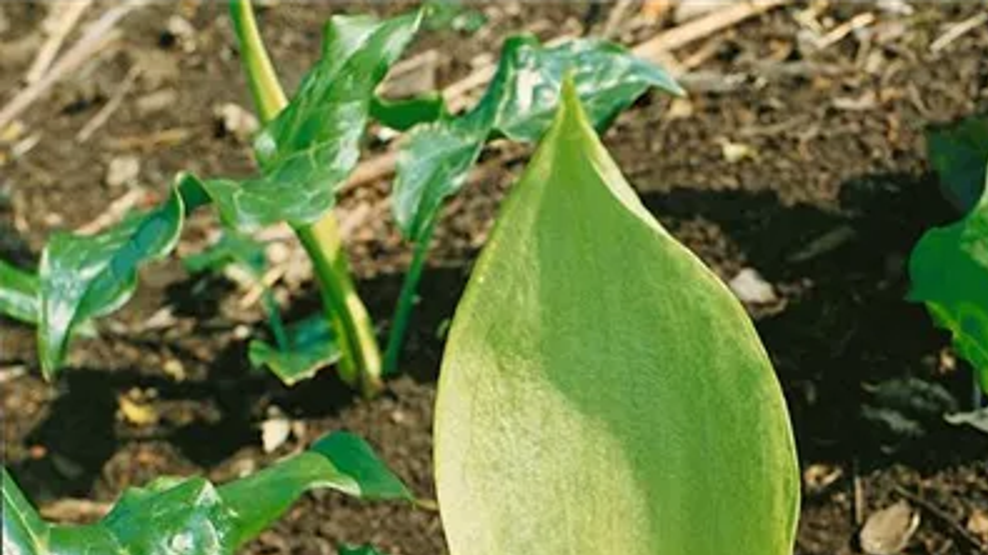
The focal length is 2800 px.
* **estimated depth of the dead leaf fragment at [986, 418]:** 821 mm
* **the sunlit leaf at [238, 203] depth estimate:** 748 mm
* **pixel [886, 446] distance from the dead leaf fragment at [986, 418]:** 31 mm
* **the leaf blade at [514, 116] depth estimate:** 808 mm
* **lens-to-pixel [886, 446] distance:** 830 mm
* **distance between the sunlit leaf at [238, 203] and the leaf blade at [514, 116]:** 100 mm
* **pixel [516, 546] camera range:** 651 mm
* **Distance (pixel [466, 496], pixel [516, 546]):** 18 mm
